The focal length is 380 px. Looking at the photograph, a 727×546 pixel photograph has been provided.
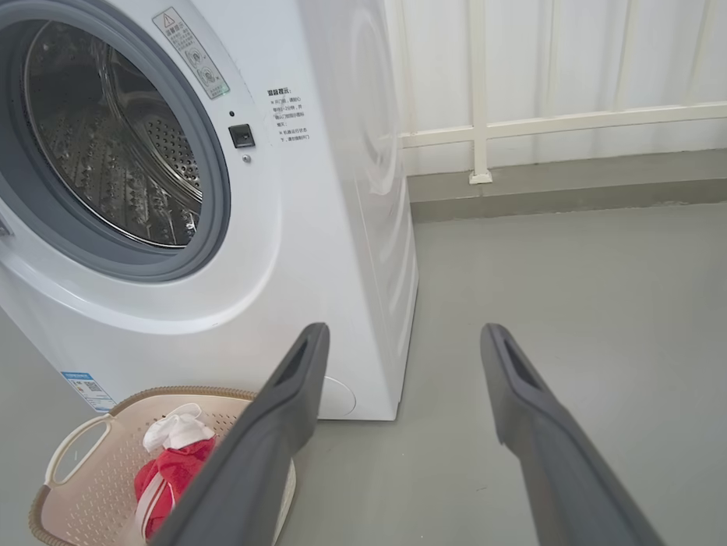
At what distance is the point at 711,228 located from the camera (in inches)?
37.07

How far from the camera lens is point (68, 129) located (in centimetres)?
72.0

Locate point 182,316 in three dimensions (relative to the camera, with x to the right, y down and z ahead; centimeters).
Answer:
(-26.7, 6.5, 57.8)

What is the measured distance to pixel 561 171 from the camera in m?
1.27

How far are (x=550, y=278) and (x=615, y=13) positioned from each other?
802 millimetres

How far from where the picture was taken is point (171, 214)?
839mm

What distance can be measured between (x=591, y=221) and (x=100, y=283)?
3.895ft

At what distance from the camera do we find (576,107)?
119.6 cm

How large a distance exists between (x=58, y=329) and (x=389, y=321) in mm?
529

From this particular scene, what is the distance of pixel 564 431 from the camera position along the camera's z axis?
68 millimetres

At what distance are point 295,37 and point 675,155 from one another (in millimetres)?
1406

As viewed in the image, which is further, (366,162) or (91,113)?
(91,113)

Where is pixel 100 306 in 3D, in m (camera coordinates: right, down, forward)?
(-0.400, 0.052, 0.599)

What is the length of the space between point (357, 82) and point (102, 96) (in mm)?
591

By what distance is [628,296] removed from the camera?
2.581ft

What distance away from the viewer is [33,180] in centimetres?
55.2

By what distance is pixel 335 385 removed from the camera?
1.887 ft

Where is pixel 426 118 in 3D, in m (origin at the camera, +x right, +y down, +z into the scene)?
(0.211, -0.518, 1.319)

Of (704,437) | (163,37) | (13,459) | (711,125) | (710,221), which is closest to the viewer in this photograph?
(163,37)

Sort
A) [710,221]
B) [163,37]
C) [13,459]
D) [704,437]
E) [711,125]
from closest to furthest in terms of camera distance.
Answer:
[163,37] → [704,437] → [13,459] → [710,221] → [711,125]

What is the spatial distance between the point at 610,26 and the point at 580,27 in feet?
0.27

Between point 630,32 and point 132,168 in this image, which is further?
point 630,32

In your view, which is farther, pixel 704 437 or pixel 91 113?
pixel 91 113
